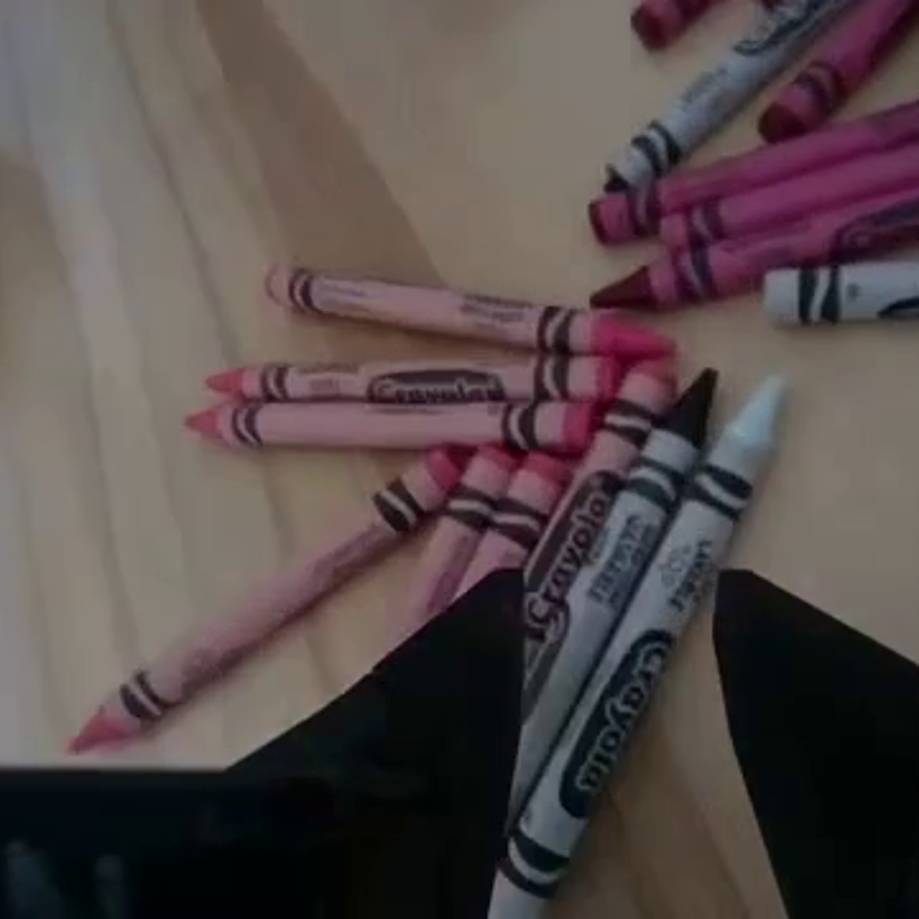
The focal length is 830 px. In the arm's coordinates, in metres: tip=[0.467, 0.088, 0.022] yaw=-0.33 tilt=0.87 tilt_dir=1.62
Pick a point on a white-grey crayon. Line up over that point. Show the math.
White-grey crayon: at (690, 552)
Going straight down, the gripper lands at: (667, 637)
Gap right in the picture ~ 0.005 m
Gap up in the picture ~ 0.012 m
Picture right, in the arm's axes = (cos(yaw), sin(yaw)) = (cos(-0.33), sin(-0.33)) = (0.946, -0.324)
Picture up, in the arm's axes = (-sin(yaw), cos(yaw)) = (0.324, 0.946)
Move = gap right * picture right + gap up * picture up = 0.005 * (0.946, -0.324) + 0.012 * (0.324, 0.946) = (0.009, 0.010) m
Target = tip + move = (0.467, 0.088) + (0.009, 0.010) = (0.476, 0.098) m
Length of the move = sqrt(0.009**2 + 0.010**2) = 0.013 m
Lined up to begin with (within 0.02 m)? 0.013 < 0.02, so yes
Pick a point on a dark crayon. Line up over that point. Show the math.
Dark crayon: at (611, 522)
Going straight down, the gripper lands at: (667, 637)
Gap right in the picture ~ -0.006 m
Gap up in the picture ~ 0.019 m
Picture right, in the arm's axes = (cos(yaw), sin(yaw)) = (cos(-0.33), sin(-0.33)) = (0.946, -0.324)
Picture up, in the arm's axes = (-sin(yaw), cos(yaw)) = (0.324, 0.946)
Move = gap right * picture right + gap up * picture up = -0.006 * (0.946, -0.324) + 0.019 * (0.324, 0.946) = (0.000, 0.020) m
Target = tip + move = (0.467, 0.088) + (0.000, 0.020) = (0.467, 0.108) m
Length of the move = sqrt(0.000**2 + 0.020**2) = 0.02000 m
Lined up to begin with (within 0.02 m)? 0.02000 >= 0.02, so no
